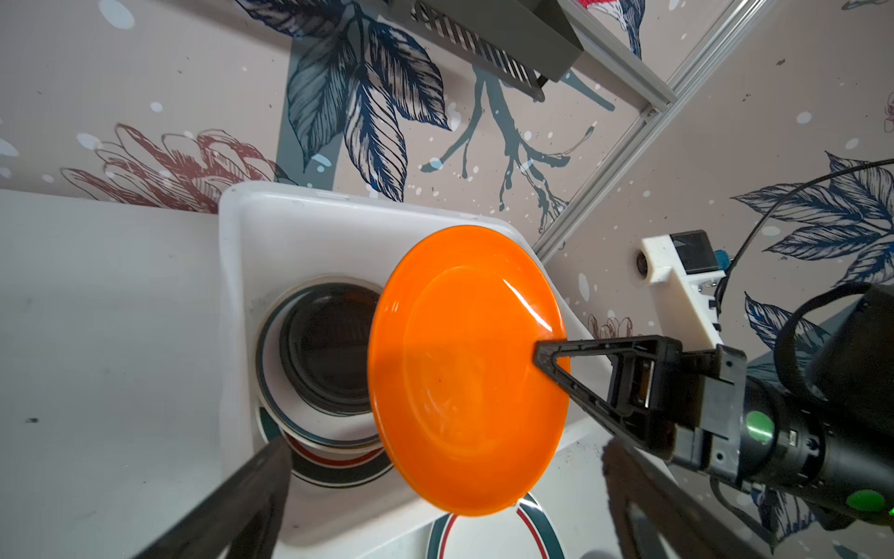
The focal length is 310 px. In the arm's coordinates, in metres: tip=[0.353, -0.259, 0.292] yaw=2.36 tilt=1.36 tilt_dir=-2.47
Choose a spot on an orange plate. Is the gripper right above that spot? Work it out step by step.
Orange plate: at (470, 410)
Where the gripper would land: (329, 551)
Offset right in the image ≈ 0.057 m
Offset up in the image ≈ 0.059 m
Image right, in the arm's axes = (cos(yaw), sin(yaw)) = (cos(2.36), sin(2.36)) = (-0.710, 0.704)
Image up, in the arm's axes = (-sin(yaw), cos(yaw)) = (-0.704, -0.710)
Move = offset right × image right + offset up × image up = 0.057 × (-0.710, 0.704) + 0.059 × (-0.704, -0.710) = (-0.082, -0.002) m
Goal = tip + move = (0.353, -0.259) + (-0.082, -0.002) = (0.271, -0.261) m
Distance to move = √((-0.082)² + (-0.002)²) = 0.082 m
Lined up (within 0.02 m)? 0.082 ≥ 0.02, so no
